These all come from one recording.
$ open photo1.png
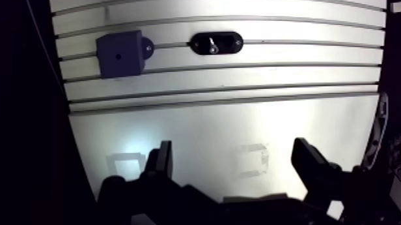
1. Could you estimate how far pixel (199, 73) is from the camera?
51.2 centimetres
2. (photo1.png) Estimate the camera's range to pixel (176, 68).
50.9 centimetres
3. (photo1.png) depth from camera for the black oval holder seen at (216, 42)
47.1 centimetres
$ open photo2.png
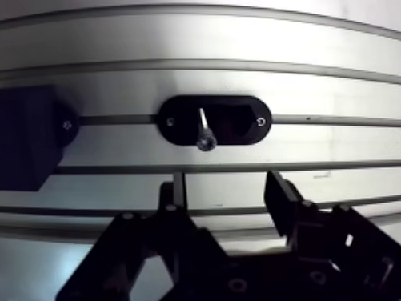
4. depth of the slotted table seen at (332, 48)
27.1 centimetres
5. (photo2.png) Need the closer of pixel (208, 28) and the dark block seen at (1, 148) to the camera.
the dark block seen at (1, 148)
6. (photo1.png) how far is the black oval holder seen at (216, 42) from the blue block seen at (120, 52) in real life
18.3 centimetres
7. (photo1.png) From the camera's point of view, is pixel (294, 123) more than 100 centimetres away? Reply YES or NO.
NO
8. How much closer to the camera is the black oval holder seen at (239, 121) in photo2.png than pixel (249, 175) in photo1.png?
34.5 centimetres
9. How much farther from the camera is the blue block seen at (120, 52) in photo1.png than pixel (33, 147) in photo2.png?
20.3 centimetres
